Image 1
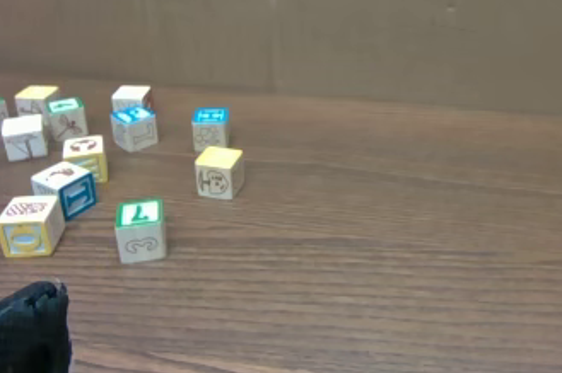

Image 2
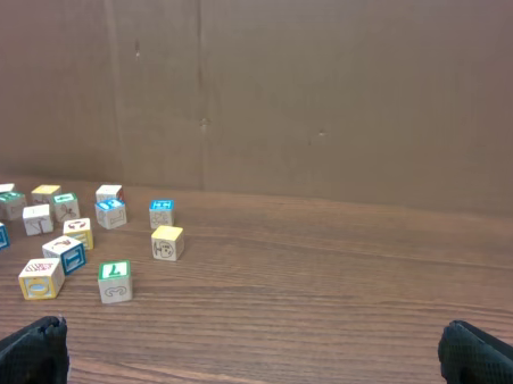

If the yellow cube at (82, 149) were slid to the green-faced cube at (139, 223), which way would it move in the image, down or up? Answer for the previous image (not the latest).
down
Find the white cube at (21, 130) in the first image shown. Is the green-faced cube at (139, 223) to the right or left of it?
right
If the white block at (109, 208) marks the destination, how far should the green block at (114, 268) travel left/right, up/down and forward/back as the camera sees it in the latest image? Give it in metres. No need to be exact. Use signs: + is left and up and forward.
+0.06, +0.06, +0.12
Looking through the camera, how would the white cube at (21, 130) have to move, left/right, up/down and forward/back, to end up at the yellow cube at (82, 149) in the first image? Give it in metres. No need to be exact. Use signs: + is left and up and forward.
-0.07, -0.01, -0.02
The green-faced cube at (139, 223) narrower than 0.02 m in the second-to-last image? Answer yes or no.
No.
